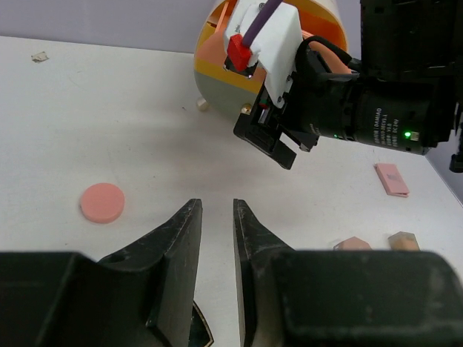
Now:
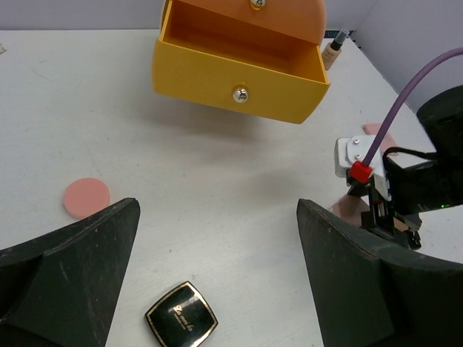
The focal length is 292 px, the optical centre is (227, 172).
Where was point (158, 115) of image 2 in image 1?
[178, 132]
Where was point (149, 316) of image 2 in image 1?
hidden
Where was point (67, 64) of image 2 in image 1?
[101, 75]
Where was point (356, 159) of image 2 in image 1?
moved
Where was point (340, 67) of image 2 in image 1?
hidden
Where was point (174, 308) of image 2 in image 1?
hidden
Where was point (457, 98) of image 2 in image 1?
moved
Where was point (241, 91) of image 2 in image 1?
hidden
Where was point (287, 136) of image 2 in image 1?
[300, 165]
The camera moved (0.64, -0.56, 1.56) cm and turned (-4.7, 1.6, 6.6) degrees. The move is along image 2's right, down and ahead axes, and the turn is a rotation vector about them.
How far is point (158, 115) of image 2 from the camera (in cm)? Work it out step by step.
Same point in image 1: (178, 132)
Lens distortion: small
Without the rotation = (178, 132) rotated by (4.7, -1.6, -6.6) degrees = (163, 114)
Parallax in x = 163 - 158 = 5 px, too small to triangulate
Depth ~ 49.2 cm
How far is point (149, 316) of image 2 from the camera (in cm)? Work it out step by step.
Same point in image 1: hidden, so can't triangulate
Depth ~ 32.1 cm
